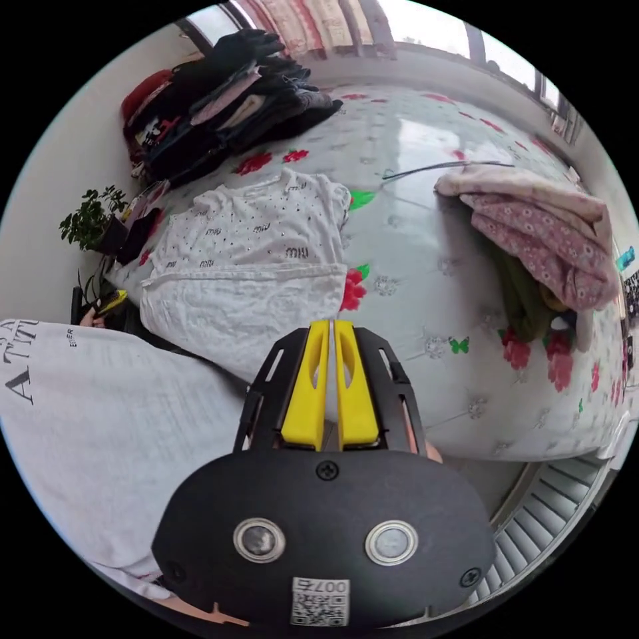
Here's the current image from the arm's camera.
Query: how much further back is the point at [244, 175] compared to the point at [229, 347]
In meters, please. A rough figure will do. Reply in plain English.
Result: The point at [244, 175] is more remote from the camera than the point at [229, 347] by 0.13 meters.
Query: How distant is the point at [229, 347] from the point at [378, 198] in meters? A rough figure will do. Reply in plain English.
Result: distance from the point at [378, 198] to the point at [229, 347] is roughly 0.39 meters
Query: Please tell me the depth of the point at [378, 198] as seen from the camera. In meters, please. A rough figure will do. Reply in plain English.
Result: In camera coordinates, the point at [378, 198] has a depth of 0.30 meters.
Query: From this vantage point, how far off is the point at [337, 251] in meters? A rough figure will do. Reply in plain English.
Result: The point at [337, 251] appears at a camera distance of 0.29 meters.
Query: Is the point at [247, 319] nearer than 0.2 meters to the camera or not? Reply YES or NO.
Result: NO
